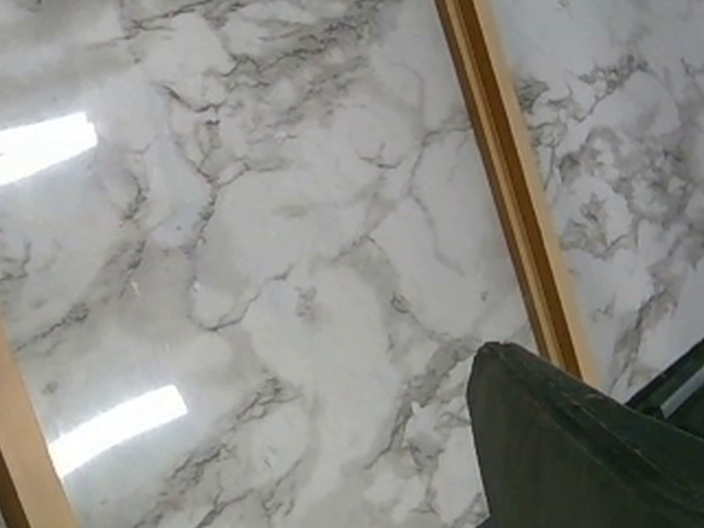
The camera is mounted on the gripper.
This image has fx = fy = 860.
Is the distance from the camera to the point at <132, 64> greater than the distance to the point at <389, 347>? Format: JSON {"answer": false}
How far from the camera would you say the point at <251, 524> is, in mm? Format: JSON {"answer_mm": 346}
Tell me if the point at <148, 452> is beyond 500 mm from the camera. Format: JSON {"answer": false}
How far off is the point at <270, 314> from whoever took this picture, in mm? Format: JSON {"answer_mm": 366}
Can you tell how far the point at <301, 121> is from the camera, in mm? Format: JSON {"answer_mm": 392}
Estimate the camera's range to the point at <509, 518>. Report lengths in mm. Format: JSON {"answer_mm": 130}
